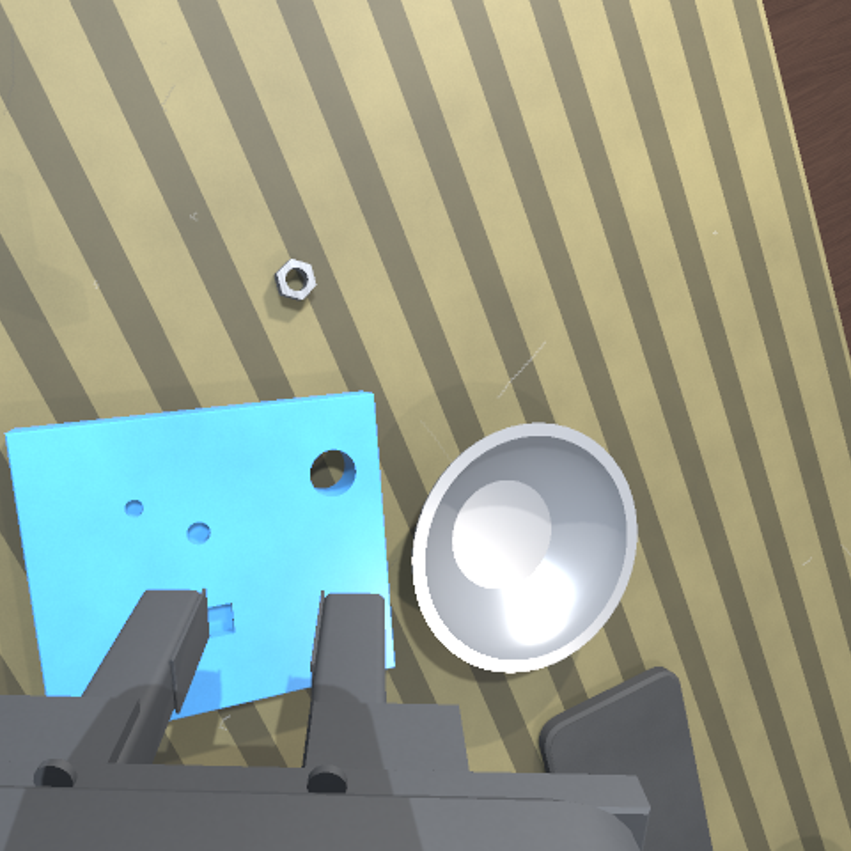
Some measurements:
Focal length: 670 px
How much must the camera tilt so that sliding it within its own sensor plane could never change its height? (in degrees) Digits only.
24

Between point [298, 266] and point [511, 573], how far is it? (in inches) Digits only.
6.0

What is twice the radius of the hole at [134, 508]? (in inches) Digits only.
0.2

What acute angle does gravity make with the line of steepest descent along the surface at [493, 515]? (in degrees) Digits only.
90

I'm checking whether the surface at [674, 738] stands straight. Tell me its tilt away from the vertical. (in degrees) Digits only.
90

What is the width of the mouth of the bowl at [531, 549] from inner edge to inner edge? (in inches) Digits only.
3.5

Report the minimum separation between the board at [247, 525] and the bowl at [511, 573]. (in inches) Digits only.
0.4

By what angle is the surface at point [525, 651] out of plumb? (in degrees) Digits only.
31

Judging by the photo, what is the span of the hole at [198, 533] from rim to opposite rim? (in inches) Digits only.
0.3

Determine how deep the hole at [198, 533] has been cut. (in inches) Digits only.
0.2

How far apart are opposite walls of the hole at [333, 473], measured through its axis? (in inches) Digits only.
0.7

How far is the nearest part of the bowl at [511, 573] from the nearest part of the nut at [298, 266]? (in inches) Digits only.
3.2

